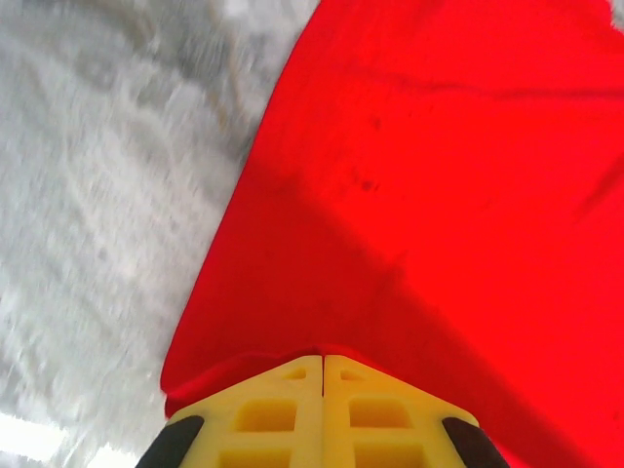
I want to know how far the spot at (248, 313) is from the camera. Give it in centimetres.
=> The depth is 19 centimetres.
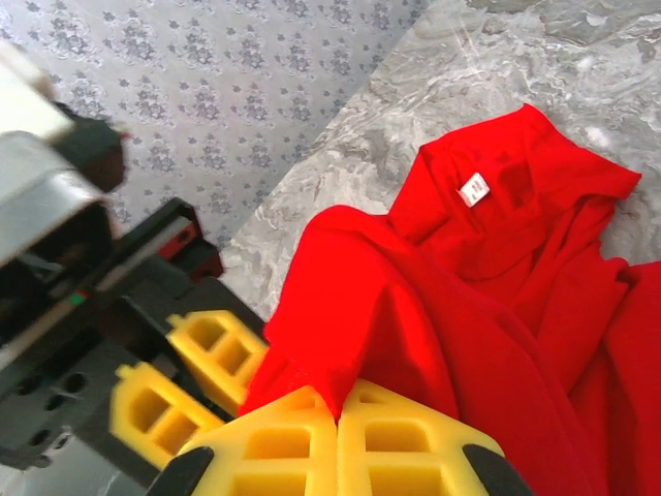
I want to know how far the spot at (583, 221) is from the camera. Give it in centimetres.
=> The depth is 31 centimetres.
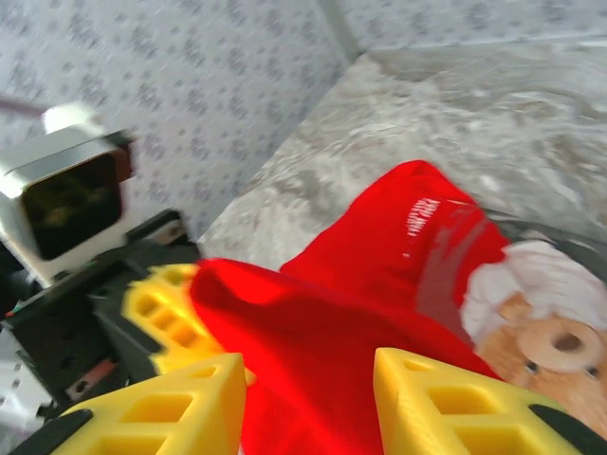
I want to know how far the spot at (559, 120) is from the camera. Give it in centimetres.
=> The depth is 44 centimetres.
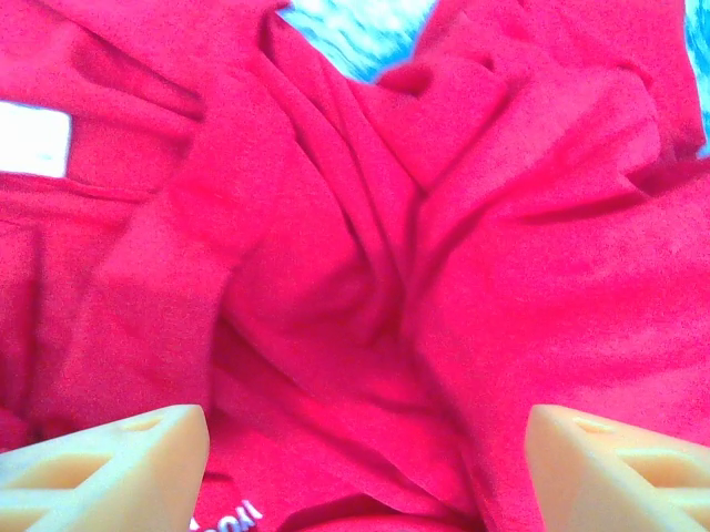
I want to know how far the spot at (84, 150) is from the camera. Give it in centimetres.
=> The depth is 20 centimetres.
